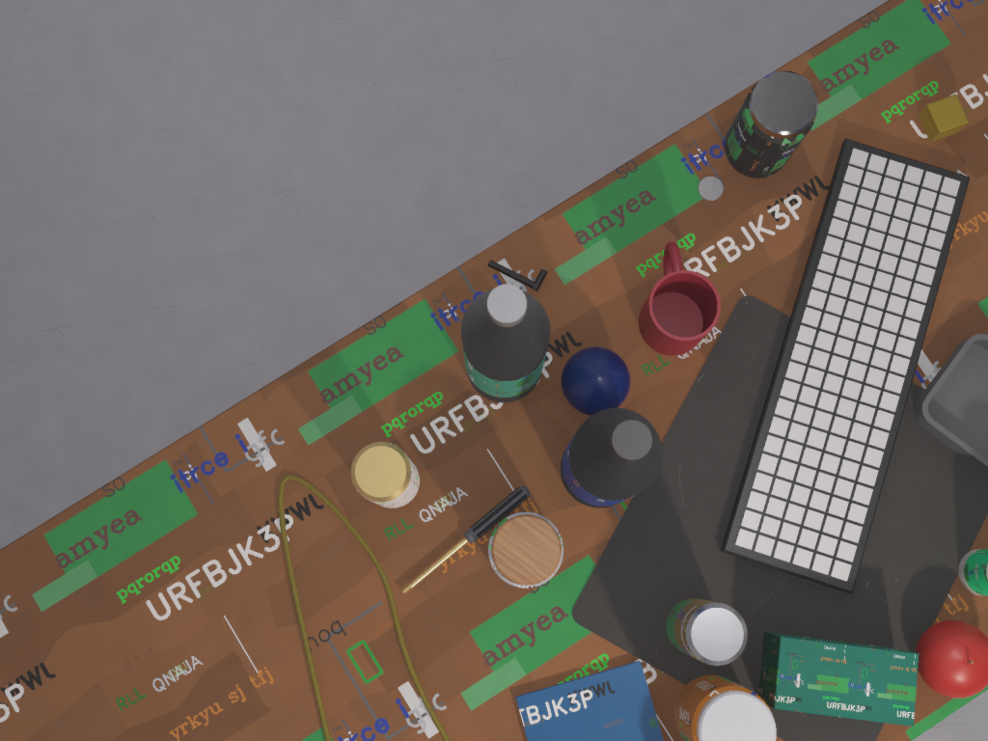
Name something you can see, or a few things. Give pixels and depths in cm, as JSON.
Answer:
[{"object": "ball", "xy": [595, 380], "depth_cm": 118.1}, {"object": "hex key", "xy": [519, 277], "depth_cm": 125.8}]

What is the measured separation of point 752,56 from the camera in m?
1.941

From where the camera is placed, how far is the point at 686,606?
1.148m

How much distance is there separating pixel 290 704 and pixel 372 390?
0.312 meters

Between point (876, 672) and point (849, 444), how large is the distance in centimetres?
21.8

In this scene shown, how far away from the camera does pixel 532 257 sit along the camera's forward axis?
126.7cm

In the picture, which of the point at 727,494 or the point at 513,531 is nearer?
the point at 513,531

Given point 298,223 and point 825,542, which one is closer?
point 825,542

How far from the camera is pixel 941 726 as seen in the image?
1.792 m

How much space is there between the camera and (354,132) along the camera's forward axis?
1923 millimetres

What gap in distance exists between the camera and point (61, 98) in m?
1.932

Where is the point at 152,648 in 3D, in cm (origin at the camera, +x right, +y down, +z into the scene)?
(-32.7, 26.7, 121.0)

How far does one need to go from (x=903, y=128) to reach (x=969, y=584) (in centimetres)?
46.0

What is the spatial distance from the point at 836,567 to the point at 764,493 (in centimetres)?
9.6

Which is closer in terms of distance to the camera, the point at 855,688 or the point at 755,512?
the point at 855,688

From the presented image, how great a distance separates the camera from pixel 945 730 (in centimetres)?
179.1

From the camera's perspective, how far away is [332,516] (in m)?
1.229

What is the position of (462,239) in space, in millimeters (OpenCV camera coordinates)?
(-47, -197, 1898)
